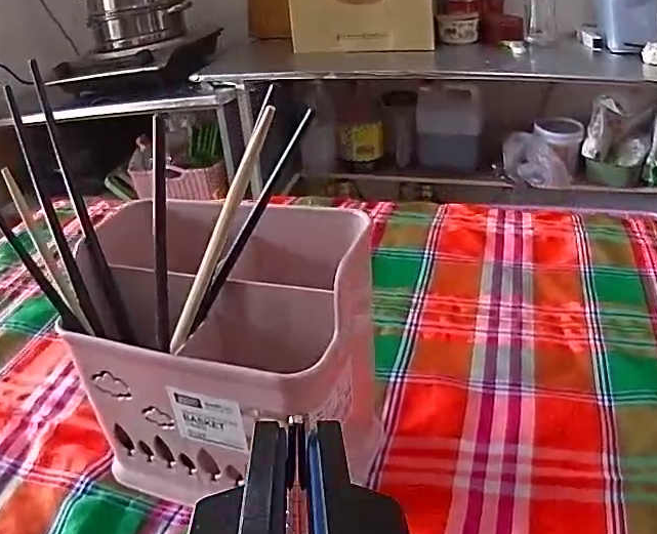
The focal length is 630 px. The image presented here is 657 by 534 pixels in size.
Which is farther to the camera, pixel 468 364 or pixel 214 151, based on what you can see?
pixel 214 151

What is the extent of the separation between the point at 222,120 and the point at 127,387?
1031 millimetres

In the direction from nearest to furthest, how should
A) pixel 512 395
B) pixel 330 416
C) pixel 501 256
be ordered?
pixel 330 416 → pixel 512 395 → pixel 501 256

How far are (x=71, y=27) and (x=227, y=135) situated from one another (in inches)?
31.92

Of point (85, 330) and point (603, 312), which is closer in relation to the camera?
point (85, 330)

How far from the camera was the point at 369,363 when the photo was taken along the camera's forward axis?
33.3 cm

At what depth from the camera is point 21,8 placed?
148.4 centimetres

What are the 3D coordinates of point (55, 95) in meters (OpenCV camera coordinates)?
(-0.658, -0.423, 1.399)

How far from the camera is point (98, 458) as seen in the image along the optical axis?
36.1cm

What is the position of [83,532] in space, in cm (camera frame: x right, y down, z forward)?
(-13.4, 14.7, 30.9)

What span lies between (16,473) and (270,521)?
34.1 cm

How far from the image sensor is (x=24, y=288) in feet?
1.85

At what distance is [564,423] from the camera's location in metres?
0.36

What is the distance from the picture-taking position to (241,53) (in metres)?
1.42

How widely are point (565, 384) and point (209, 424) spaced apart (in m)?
0.23

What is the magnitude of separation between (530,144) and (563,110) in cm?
15.2

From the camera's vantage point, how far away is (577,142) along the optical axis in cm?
143.0

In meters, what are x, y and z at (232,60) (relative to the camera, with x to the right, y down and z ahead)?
(-0.210, -0.460, 1.346)

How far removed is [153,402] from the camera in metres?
0.30

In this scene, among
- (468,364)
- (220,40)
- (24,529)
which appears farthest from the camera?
(220,40)

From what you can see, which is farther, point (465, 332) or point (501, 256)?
point (501, 256)

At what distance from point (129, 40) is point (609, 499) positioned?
1.40 metres

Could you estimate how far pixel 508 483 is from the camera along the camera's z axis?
322 millimetres
